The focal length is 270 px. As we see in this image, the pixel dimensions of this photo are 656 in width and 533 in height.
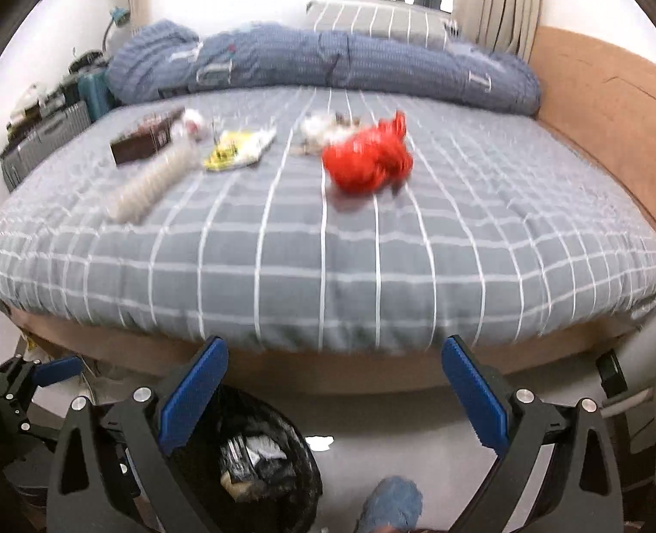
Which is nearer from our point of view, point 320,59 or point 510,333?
point 510,333

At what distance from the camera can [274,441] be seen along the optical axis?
17.80 inches

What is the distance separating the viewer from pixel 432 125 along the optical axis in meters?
0.474

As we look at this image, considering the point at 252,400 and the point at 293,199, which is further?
the point at 252,400

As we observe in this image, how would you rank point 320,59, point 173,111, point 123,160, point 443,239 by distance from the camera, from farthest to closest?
point 320,59 > point 173,111 > point 123,160 > point 443,239

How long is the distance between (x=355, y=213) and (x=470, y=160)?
0.277 meters

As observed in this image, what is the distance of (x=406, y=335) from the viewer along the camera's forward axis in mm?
202

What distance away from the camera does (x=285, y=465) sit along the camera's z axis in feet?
1.471

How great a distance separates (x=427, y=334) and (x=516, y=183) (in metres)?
0.295

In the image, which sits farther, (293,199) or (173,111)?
(173,111)

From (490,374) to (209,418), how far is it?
46.0 cm

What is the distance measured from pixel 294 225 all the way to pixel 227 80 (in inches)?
33.89

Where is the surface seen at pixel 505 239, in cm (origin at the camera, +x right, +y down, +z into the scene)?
(18.2, -2.8, 22.9)

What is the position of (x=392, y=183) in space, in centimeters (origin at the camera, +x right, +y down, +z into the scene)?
(6.8, -8.8, 27.0)

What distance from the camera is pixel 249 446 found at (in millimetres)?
441

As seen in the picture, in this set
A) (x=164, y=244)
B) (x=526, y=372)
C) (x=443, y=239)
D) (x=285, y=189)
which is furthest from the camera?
(x=526, y=372)

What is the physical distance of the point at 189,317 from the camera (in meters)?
0.190

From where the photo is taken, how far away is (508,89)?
0.717 meters

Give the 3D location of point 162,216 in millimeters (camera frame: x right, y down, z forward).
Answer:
(-160, -48, 218)

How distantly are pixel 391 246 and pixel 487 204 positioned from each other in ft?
0.529

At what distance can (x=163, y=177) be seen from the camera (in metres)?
0.239

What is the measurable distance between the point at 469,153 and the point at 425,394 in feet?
1.863

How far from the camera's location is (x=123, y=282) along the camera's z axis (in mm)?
188
